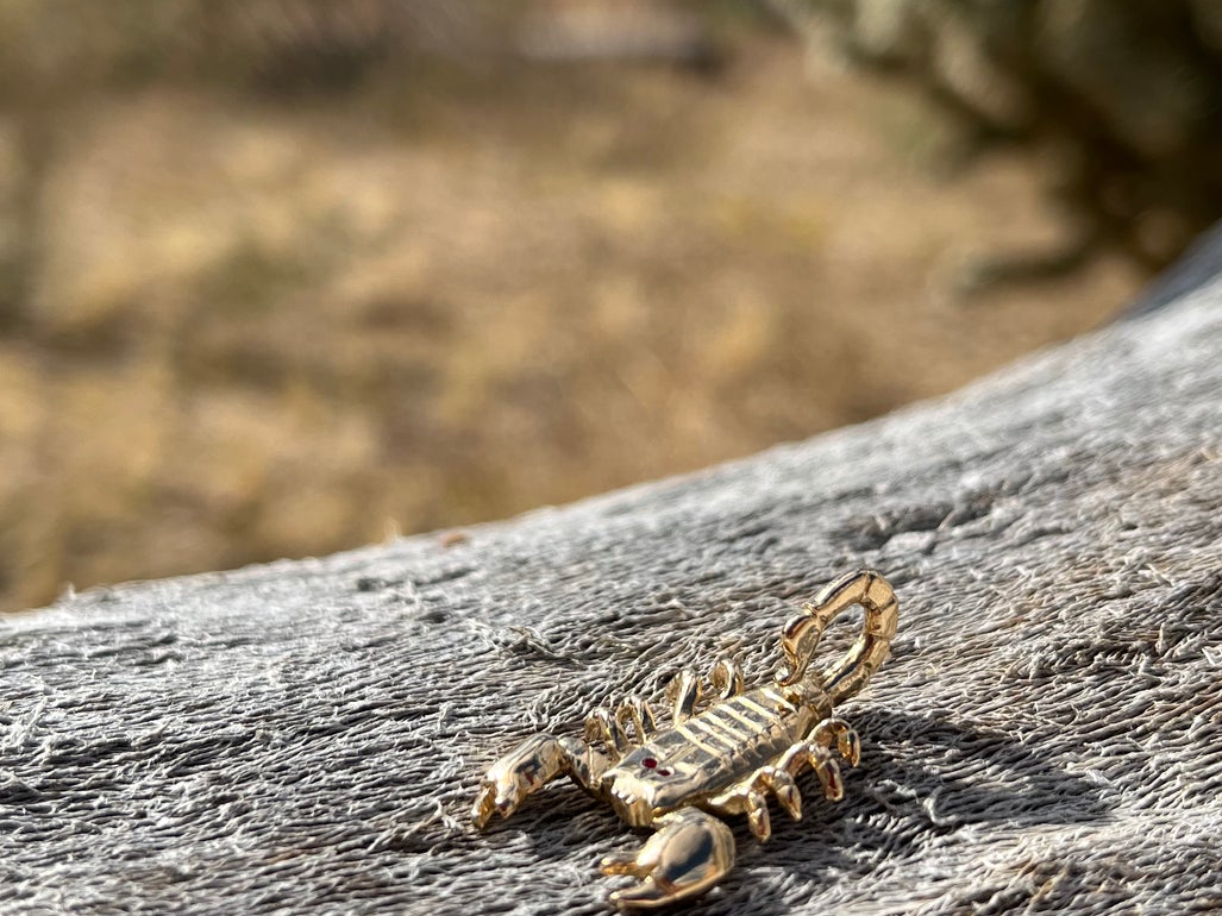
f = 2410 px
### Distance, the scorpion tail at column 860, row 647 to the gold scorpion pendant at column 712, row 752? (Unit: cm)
1.3 centimeters

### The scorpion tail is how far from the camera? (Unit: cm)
11.9 centimeters

